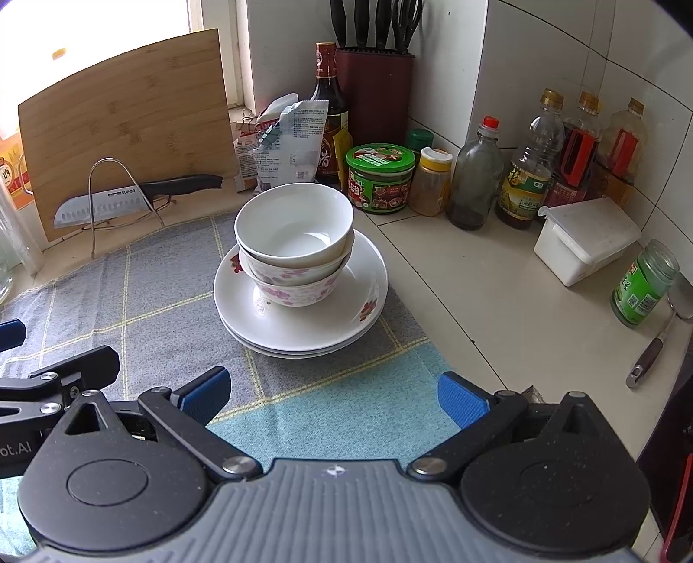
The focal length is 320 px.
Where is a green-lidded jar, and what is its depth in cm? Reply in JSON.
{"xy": [381, 169], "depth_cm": 42.0}
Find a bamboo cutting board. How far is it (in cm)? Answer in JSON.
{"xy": [150, 106], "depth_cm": 36.1}
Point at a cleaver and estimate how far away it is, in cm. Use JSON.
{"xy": [111, 204], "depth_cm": 39.6}
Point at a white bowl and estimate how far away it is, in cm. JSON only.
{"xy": [292, 225], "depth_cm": 32.6}
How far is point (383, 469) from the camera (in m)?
0.05
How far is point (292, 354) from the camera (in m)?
0.29
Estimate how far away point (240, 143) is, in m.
0.48
